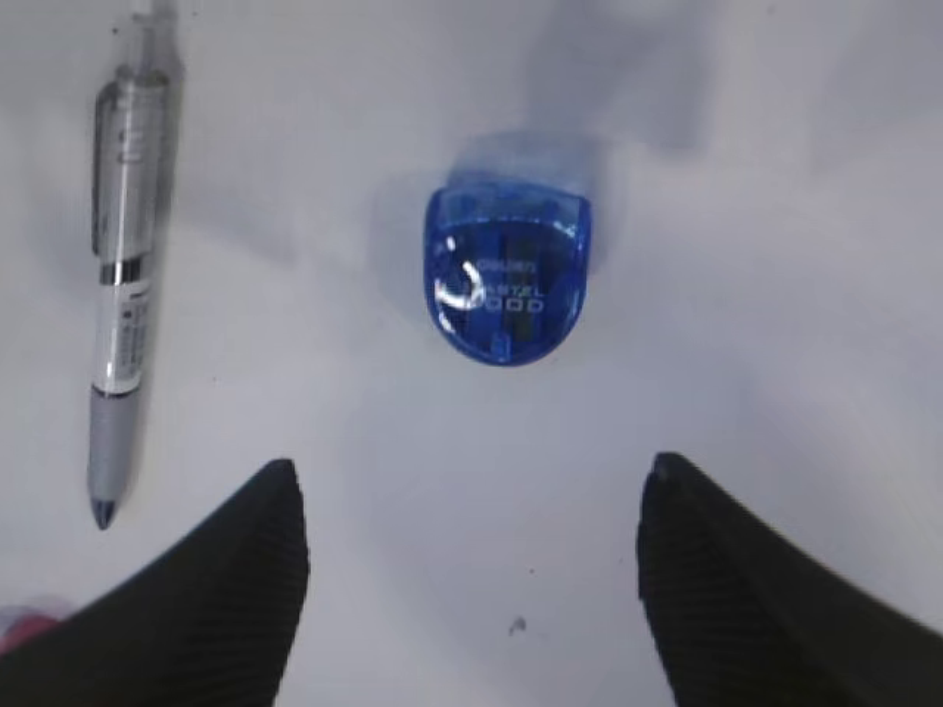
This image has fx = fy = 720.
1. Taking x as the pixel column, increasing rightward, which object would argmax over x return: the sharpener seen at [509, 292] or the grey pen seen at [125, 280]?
the sharpener
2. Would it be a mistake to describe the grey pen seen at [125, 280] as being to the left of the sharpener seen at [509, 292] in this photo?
no
